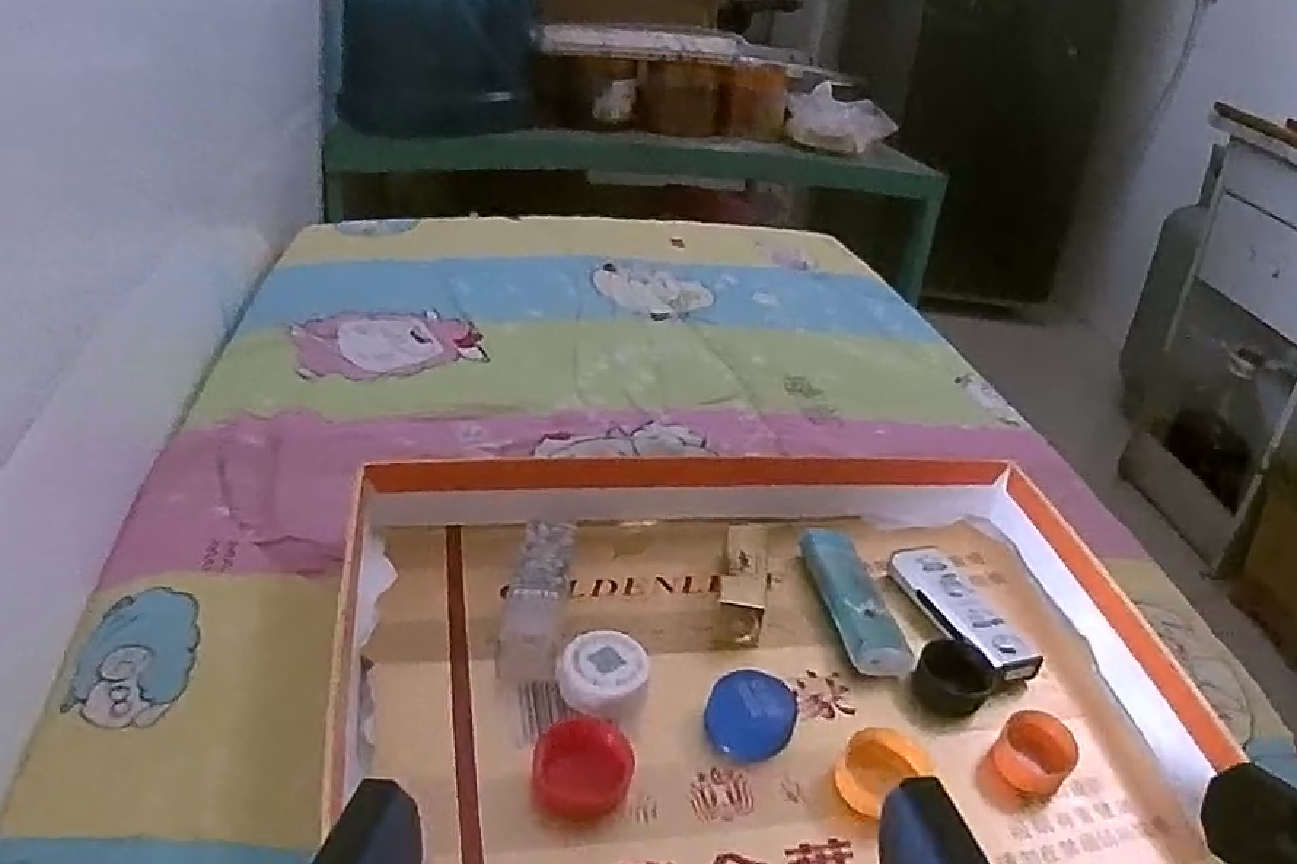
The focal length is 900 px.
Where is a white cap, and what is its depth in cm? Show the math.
Pixel: (602, 672)
Edge pixels: (555, 672), (649, 672)
Size in pixels = 649 - 555 = 94 px
True size ~ 3.0 cm
Depth = focal length * true size / size in pixels = 900 * 3.0 / 94 = 28.7 cm
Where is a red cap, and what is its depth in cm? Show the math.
Pixel: (583, 767)
Edge pixels: (582, 716), (582, 826)
Size in pixels = 826 - 716 = 110 px
True size ~ 3.4 cm
Depth = focal length * true size / size in pixels = 900 * 3.4 / 110 = 27.8 cm
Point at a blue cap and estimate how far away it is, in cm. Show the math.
Pixel: (748, 713)
Edge pixels: (734, 763), (764, 672)
Size in pixels = sqrt((764 - 734)**2 + (763 - 672)**2) = 96 px
True size ~ 3.1 cm
Depth = focal length * true size / size in pixels = 900 * 3.1 / 96 = 29.1 cm
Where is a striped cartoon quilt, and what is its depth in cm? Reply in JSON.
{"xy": [579, 357], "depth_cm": 51.6}
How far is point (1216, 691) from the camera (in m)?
0.339
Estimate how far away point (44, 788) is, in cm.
23.5
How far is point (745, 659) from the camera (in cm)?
31.7
